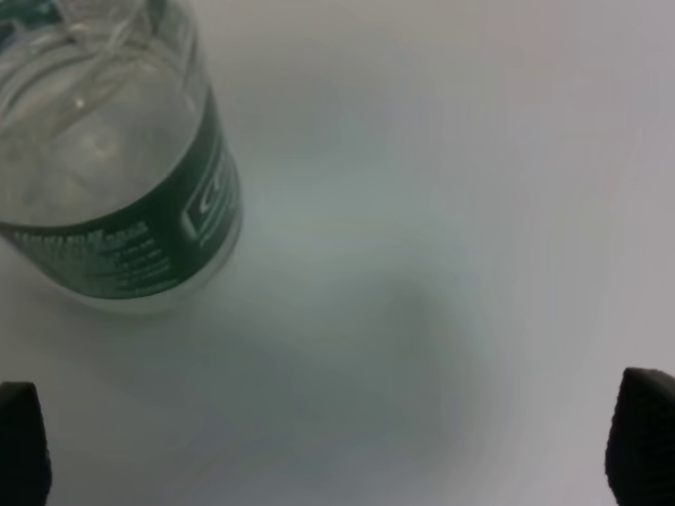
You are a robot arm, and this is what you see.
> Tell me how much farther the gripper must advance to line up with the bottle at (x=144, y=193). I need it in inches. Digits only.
0.6
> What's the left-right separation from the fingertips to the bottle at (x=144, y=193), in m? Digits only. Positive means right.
-0.033
